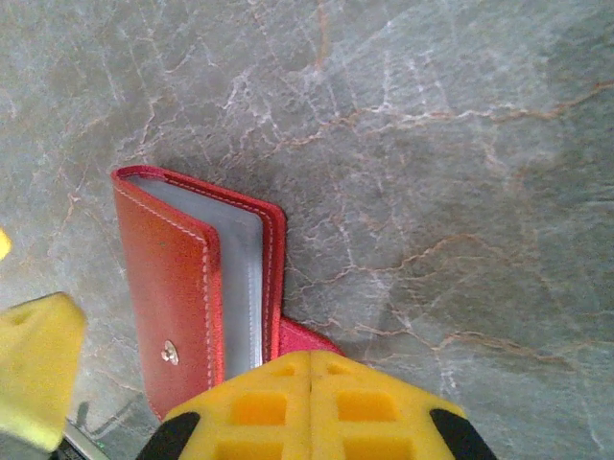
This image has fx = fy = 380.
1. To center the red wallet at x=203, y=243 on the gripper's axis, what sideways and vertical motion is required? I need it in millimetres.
Move 27 millimetres left and 27 millimetres up.
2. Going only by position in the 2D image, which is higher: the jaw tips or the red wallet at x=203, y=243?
In the 2D image, the red wallet at x=203, y=243 appears higher than the jaw tips.
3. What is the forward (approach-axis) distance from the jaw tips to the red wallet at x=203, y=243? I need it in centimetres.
I'd say 1.5 centimetres.
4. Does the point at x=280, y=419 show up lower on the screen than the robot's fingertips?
Yes.
